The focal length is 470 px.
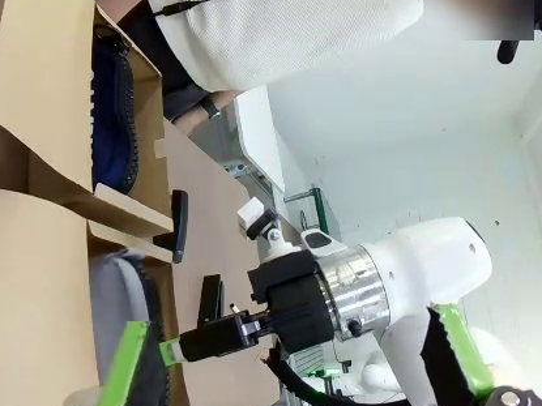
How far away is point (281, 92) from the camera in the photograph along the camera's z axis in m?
3.276

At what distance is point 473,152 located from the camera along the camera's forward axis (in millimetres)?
3813

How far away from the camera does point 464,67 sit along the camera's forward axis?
3170mm

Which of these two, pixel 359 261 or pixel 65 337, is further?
pixel 359 261

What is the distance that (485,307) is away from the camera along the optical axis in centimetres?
334.6

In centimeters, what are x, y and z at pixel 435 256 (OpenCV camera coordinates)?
(16.1, 5.2, 44.3)

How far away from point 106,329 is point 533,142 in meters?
3.936

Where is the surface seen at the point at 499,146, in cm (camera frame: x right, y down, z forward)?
(198.7, -48.8, 378.3)

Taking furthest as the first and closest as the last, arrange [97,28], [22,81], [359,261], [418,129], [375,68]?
[418,129]
[375,68]
[97,28]
[359,261]
[22,81]

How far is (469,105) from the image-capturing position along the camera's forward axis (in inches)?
140.07

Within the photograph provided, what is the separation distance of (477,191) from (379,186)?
0.835 meters

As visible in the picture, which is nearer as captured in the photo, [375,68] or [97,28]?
[97,28]

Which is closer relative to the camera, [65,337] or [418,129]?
[65,337]

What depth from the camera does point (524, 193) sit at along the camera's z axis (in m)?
3.586

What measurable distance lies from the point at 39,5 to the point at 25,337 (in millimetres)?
270

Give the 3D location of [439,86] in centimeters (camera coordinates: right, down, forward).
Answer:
(127.0, -87.6, 335.3)

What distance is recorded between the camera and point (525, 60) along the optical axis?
3123 millimetres

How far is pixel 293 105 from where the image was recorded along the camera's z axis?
342.3cm

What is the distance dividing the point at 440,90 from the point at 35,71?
3476mm

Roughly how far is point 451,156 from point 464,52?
1.052 meters

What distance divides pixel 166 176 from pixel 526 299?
350.2 centimetres

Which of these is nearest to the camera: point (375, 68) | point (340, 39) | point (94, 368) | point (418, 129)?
point (94, 368)

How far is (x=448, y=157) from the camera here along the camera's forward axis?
384.2cm
